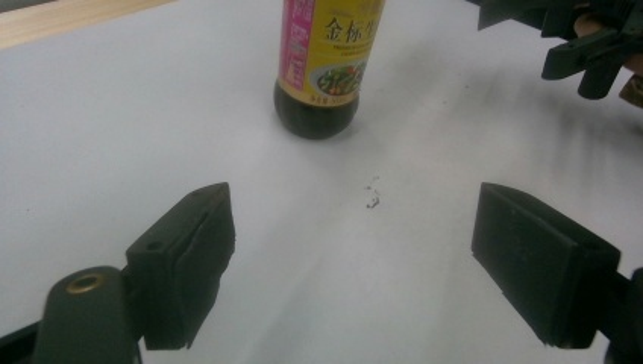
From the lens, the spot at column 129, row 58 is about 284 mm away.
Of the spot at column 18, row 310 and the spot at column 94, row 82, the camera is closer to the spot at column 18, row 310.
The spot at column 401, row 158 is at a depth of 260 mm.
Looking through the camera, the spot at column 325, row 255 is about 196 mm away.
Comparing how far the spot at column 337, row 194 and the spot at column 537, row 134 are from the camera, the nearer is the spot at column 337, row 194.
